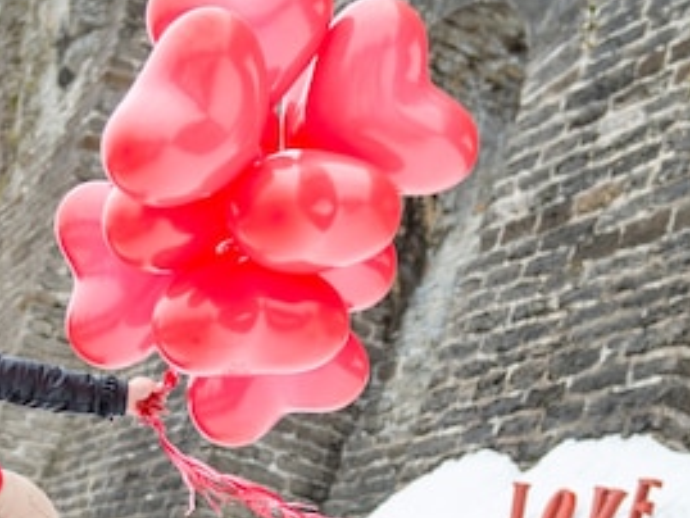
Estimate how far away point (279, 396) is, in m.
2.693
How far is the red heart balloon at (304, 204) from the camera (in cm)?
229.5
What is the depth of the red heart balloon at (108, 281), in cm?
259.4
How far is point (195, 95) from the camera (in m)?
2.225
